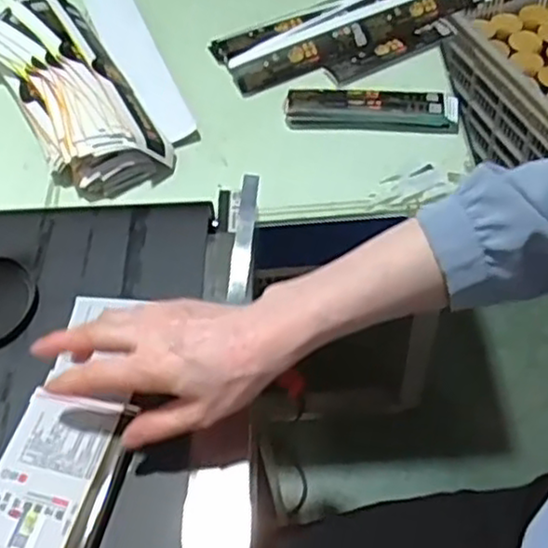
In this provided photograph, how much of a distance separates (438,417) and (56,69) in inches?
32.44

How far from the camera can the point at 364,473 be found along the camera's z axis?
1.195 m

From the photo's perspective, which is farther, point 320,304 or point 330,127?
point 330,127

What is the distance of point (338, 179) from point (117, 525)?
1.472 feet

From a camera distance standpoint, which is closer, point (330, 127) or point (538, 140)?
point (330, 127)

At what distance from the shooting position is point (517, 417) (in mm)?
1221

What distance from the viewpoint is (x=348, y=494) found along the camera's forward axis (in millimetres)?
1171

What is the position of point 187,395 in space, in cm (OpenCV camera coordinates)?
(-5.9, 8.3, 49.2)

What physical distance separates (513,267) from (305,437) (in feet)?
2.574

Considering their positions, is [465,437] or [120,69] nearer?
[120,69]

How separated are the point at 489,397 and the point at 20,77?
0.895 m

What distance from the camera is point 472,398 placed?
4.033 ft

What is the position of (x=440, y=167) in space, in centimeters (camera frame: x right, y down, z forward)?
(18.5, -11.8, 78.5)

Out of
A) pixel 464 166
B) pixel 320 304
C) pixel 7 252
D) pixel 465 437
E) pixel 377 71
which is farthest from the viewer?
pixel 465 437

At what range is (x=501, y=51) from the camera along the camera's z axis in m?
1.349

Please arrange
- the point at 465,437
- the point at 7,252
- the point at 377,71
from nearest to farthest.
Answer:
the point at 7,252, the point at 377,71, the point at 465,437

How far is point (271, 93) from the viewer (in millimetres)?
866

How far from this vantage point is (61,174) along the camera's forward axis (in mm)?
800

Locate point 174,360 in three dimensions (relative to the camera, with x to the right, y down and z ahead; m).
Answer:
(-0.066, 0.057, 0.479)

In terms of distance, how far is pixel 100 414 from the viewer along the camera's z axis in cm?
54.1

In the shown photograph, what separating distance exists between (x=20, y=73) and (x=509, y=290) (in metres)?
0.639

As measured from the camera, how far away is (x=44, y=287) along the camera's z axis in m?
0.623

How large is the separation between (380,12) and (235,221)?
17.01 inches
